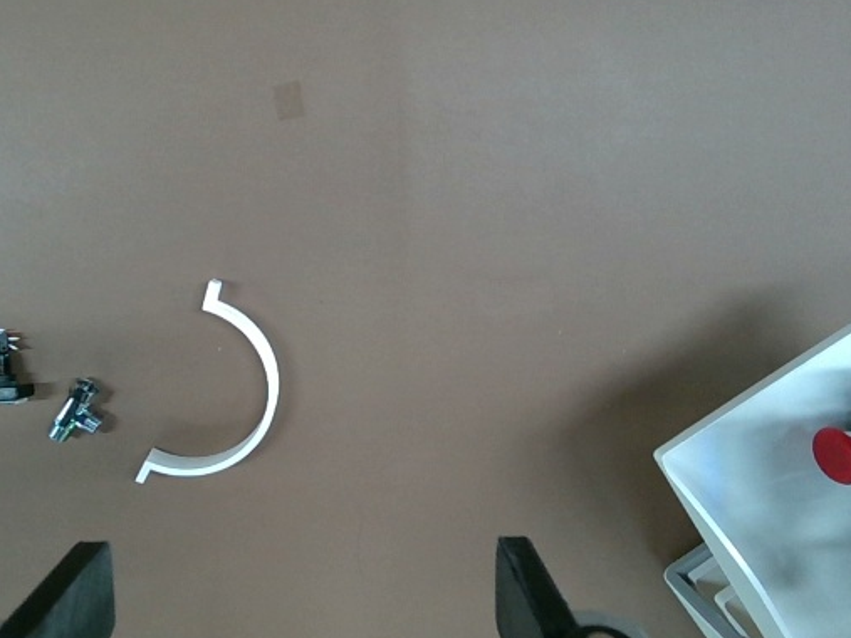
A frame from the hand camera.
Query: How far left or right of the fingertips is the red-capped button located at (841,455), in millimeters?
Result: right by 340 mm
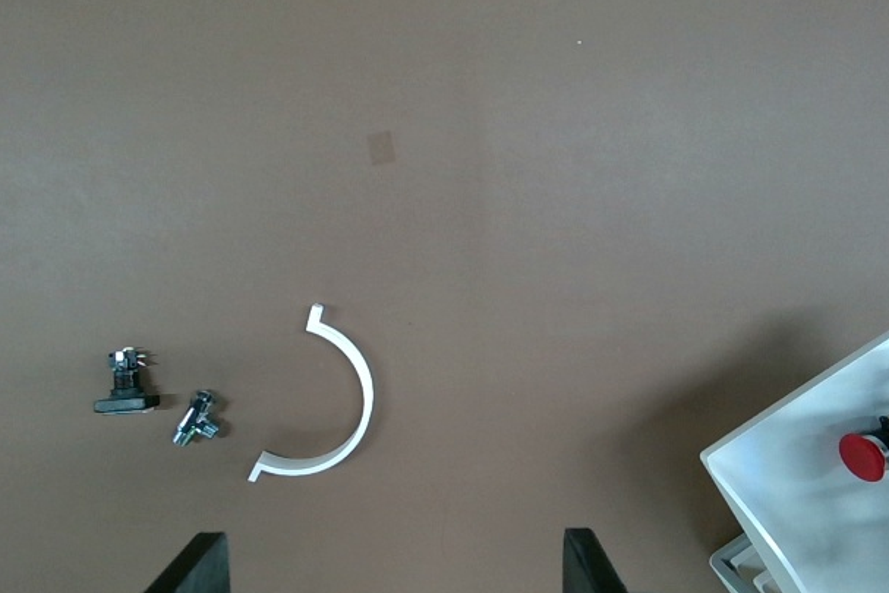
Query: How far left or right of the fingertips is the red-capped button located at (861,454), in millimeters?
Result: right by 343 mm
